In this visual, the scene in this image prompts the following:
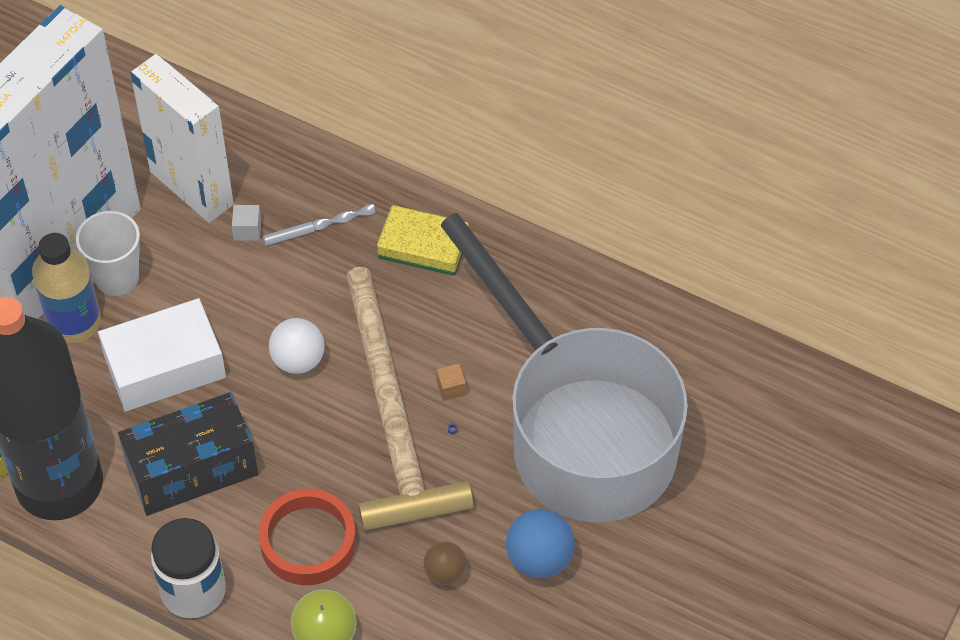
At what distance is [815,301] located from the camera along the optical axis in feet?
10.515

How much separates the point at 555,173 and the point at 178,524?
4.279 ft

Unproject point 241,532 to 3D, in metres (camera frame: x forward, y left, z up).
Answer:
(2.253, 0.235, -0.209)

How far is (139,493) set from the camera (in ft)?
7.344

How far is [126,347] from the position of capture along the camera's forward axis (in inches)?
91.04

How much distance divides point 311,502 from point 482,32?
136.9 centimetres

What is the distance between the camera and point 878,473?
7.515 ft

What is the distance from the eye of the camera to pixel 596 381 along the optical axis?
2344 mm

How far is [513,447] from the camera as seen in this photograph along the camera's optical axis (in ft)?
7.566

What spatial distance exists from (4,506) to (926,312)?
144.7 cm

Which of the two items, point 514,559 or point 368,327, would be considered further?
point 368,327

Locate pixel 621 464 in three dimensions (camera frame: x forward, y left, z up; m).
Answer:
(2.291, -0.142, -0.145)

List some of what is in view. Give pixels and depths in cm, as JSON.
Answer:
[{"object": "cube", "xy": [246, 222], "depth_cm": 242.2}, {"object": "hammer", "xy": [395, 425], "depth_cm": 229.0}]

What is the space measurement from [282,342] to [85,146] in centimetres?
27.8

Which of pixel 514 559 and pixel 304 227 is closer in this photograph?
pixel 514 559

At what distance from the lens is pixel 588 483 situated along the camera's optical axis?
86.26 inches

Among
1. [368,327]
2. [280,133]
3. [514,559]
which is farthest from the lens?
[280,133]

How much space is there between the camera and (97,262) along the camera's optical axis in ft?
7.666
